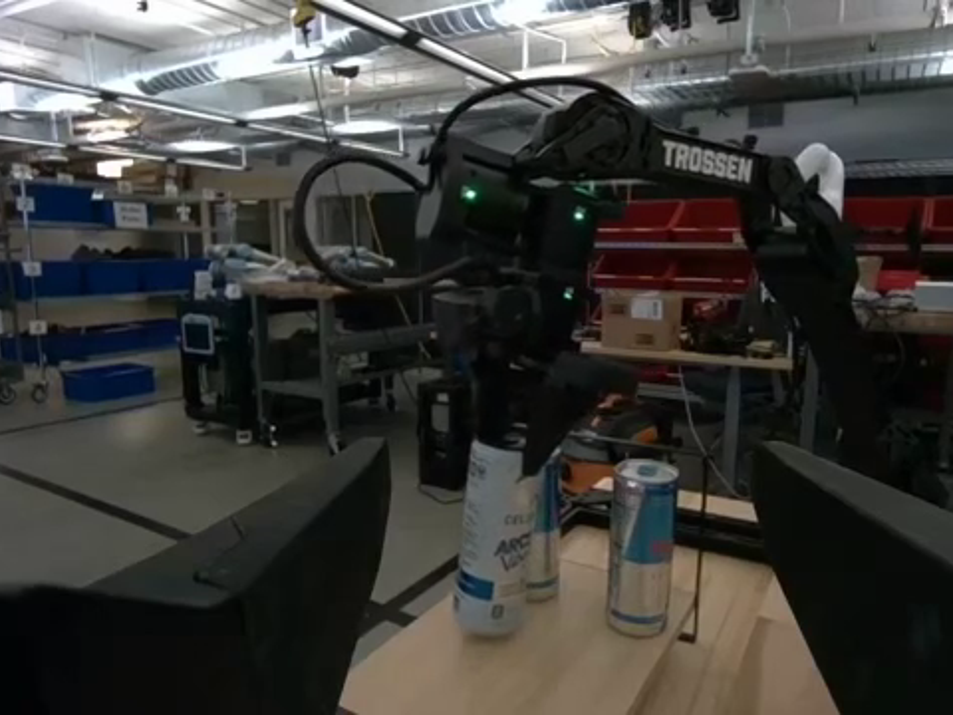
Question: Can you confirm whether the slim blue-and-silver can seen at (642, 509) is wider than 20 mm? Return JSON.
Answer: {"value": true}

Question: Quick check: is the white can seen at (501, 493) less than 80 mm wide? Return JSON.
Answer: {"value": true}

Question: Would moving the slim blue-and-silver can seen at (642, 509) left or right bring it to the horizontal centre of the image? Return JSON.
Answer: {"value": "left"}

